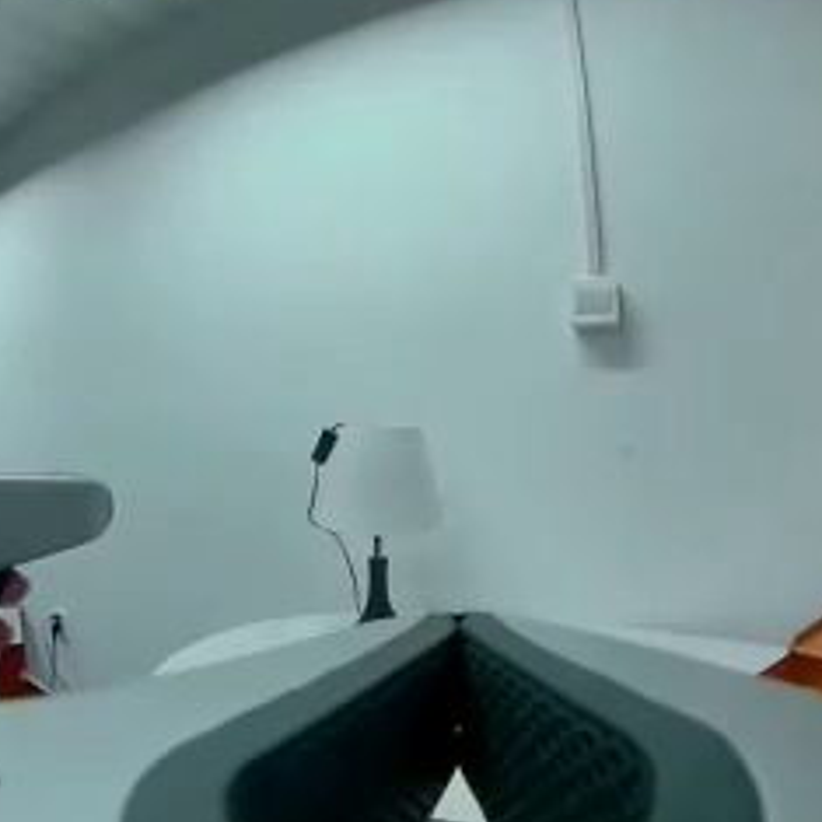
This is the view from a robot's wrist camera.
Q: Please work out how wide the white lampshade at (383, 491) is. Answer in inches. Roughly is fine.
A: About 7 inches, judging by the image.
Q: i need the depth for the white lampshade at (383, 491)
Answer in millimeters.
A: Somewhere near 814 millimeters.
